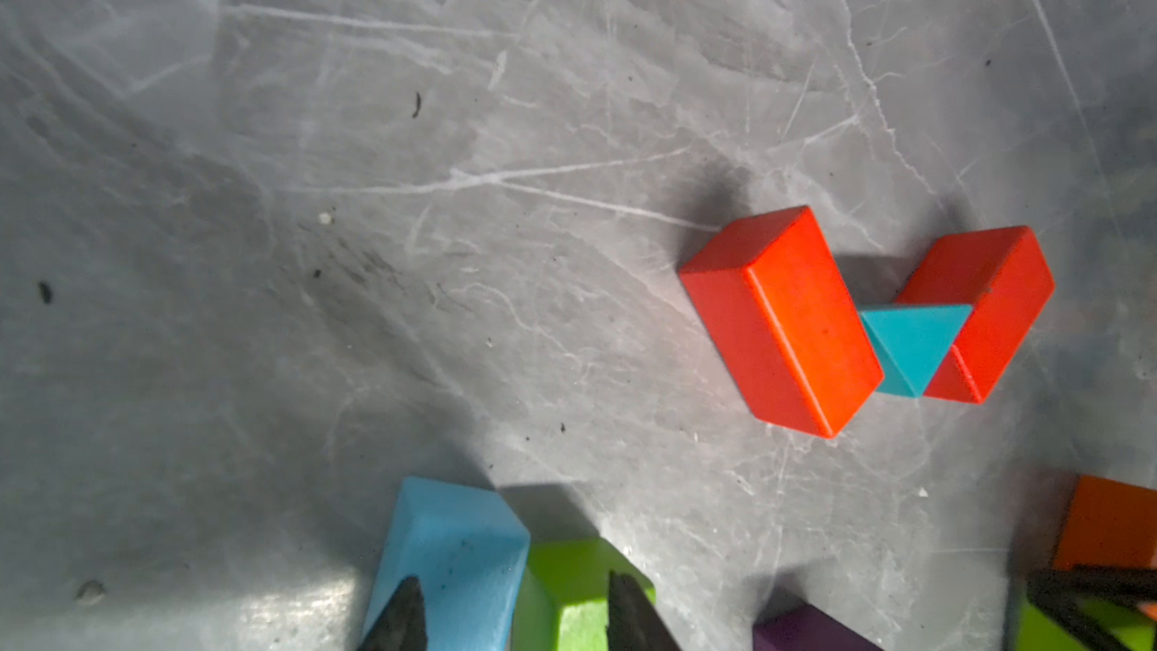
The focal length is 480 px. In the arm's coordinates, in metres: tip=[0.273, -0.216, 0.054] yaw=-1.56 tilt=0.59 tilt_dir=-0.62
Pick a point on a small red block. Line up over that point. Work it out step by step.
Small red block: at (763, 281)
Going straight down, the gripper lands at: (511, 569)
Error right in the picture ≈ 0.072 m
Error up in the picture ≈ 0.062 m
Picture right, in the arm's axes = (cos(yaw), sin(yaw)) = (cos(-1.56), sin(-1.56)) = (0.011, -1.000)
Picture up, in the arm's axes = (-sin(yaw), cos(yaw)) = (1.000, 0.011)
Move = error right · picture right + error up · picture up = 0.072 · (0.011, -1.000) + 0.062 · (1.000, 0.011) = (0.063, -0.071) m
Target = tip + move = (0.273, -0.216) + (0.063, -0.071) = (0.336, -0.287) m
Length of the move = √(0.063² + (-0.071)²) = 0.095 m
Already lined up (within 0.02 m)? 0.095 ≥ 0.02, so no
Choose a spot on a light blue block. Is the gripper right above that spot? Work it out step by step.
Light blue block: at (909, 332)
Going straight down, the gripper lands at: (511, 569)
Error right in the picture ≈ 0.133 m
Error up in the picture ≈ 0.049 m
Picture right, in the arm's axes = (cos(yaw), sin(yaw)) = (cos(-1.56), sin(-1.56)) = (0.011, -1.000)
Picture up, in the arm's axes = (-sin(yaw), cos(yaw)) = (1.000, 0.011)
Move = error right · picture right + error up · picture up = 0.133 · (0.011, -1.000) + 0.049 · (1.000, 0.011) = (0.050, -0.132) m
Target = tip + move = (0.273, -0.216) + (0.050, -0.132) = (0.323, -0.348) m
Length of the move = √(0.050² + (-0.132)²) = 0.141 m
Lined up (within 0.02 m)? 0.141 ≥ 0.02, so no
